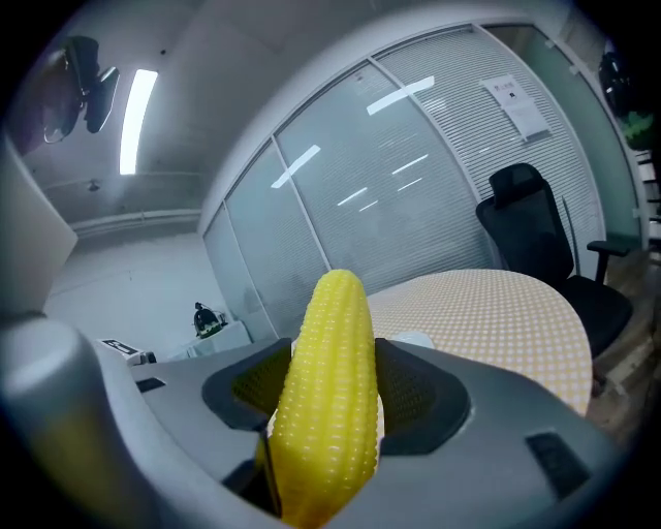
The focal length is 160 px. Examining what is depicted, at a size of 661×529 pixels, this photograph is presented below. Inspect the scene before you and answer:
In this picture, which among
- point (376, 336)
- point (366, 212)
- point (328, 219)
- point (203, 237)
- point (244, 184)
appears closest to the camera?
point (376, 336)

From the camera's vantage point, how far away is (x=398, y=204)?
886 millimetres

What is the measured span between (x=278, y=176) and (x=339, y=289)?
4.859 feet

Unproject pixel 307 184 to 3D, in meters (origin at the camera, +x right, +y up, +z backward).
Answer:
(-0.192, 0.626, -1.144)

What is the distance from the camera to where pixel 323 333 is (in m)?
0.080

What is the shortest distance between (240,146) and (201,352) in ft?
8.442

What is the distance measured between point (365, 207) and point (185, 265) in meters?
2.751

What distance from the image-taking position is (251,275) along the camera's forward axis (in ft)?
5.608

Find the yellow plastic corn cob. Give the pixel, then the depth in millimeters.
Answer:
(331,393), 59 millimeters

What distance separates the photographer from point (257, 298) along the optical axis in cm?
174.4

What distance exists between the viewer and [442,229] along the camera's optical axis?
79.7 cm

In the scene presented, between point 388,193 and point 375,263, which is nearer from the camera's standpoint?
point 388,193

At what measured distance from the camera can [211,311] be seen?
1.858m

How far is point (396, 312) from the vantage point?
0.585 meters

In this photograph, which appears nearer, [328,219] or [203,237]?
[328,219]

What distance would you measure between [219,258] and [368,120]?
2.446 m

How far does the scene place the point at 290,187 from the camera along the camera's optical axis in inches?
47.78

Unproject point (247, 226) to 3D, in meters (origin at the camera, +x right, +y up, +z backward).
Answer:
(-0.927, 0.410, -1.575)
